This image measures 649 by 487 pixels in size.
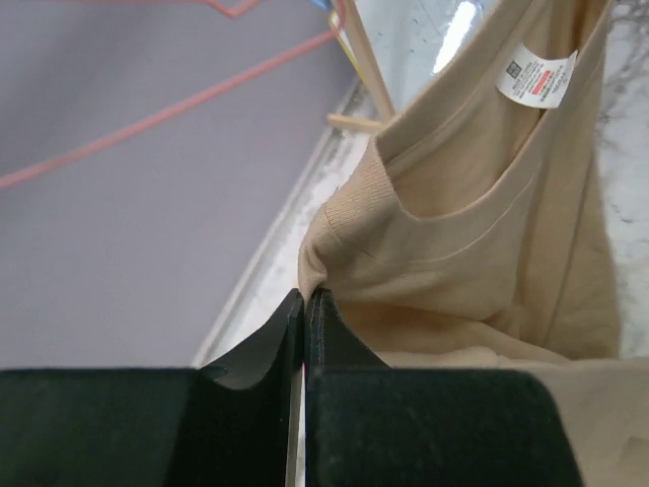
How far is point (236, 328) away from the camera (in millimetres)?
652

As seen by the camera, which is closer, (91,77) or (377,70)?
(91,77)

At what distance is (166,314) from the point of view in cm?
58.3

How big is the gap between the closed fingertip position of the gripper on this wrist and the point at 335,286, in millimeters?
13

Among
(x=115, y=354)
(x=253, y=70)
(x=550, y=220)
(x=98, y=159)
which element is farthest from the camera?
(x=253, y=70)

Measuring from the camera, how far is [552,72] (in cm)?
17.5

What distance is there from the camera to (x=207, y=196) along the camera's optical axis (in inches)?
22.86

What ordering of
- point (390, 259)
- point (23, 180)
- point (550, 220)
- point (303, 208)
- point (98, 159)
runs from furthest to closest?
point (303, 208)
point (98, 159)
point (23, 180)
point (550, 220)
point (390, 259)

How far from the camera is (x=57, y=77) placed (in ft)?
1.278

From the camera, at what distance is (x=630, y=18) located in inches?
23.41

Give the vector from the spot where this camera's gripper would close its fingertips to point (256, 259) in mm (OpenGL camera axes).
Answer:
(-118, 0, -544)

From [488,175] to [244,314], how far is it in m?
0.534

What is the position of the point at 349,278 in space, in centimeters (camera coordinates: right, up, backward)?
(0.8, -1.2, -15.7)

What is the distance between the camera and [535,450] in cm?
2.9

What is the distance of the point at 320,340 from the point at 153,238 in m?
0.496

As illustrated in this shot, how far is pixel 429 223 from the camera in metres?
0.162

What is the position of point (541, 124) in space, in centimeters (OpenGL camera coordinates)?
(10.6, 6.2, -19.6)

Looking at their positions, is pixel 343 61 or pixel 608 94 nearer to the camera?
pixel 608 94

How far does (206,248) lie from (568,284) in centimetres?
48.2

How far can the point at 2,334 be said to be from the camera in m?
0.415

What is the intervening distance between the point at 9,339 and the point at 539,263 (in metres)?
0.520

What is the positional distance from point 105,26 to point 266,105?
25.0 cm

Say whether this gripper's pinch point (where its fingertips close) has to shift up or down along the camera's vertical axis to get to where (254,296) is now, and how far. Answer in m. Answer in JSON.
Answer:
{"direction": "down", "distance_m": 0.061}

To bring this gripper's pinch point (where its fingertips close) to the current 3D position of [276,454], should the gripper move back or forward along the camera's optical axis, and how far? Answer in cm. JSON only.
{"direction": "back", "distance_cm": 8.6}

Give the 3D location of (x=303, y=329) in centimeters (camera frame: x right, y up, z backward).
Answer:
(-0.7, -2.2, -10.8)

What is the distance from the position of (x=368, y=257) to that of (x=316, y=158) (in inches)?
23.88

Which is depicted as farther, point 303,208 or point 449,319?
point 303,208
